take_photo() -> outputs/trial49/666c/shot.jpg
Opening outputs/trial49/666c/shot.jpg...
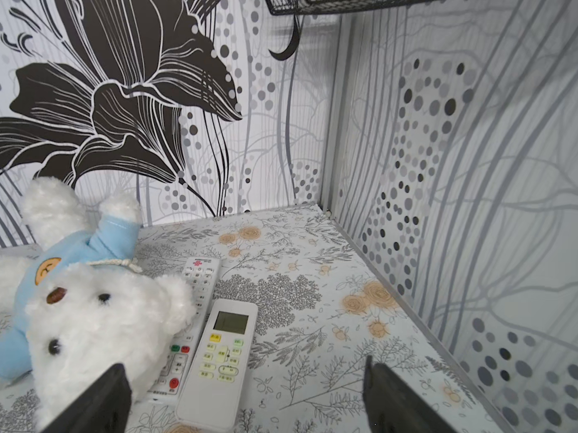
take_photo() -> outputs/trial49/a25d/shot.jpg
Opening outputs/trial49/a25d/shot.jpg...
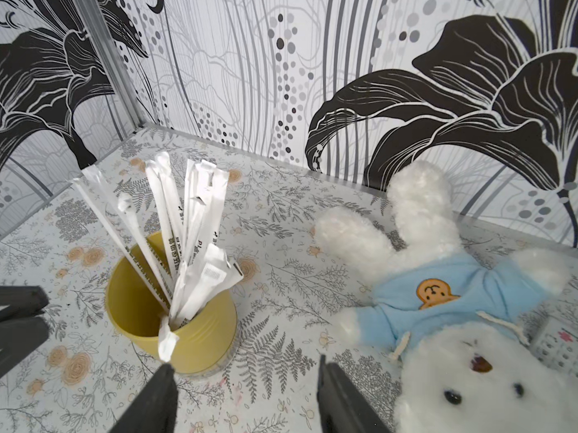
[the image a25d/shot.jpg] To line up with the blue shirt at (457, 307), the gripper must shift right.
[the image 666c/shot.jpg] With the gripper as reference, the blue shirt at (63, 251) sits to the left.
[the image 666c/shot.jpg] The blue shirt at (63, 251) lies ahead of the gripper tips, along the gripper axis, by 7.2 inches.
